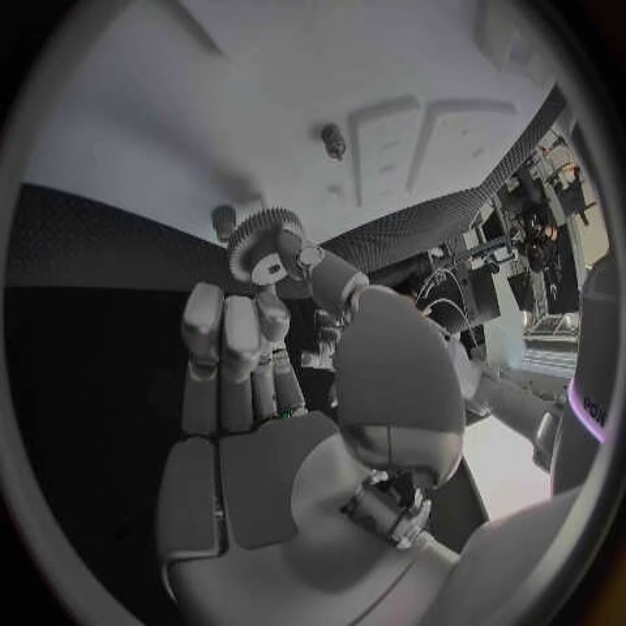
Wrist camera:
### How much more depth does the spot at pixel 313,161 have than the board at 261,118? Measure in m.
0.043

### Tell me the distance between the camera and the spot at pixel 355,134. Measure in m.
0.096

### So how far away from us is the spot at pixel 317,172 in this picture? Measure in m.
0.132

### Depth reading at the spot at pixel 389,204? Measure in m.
0.203

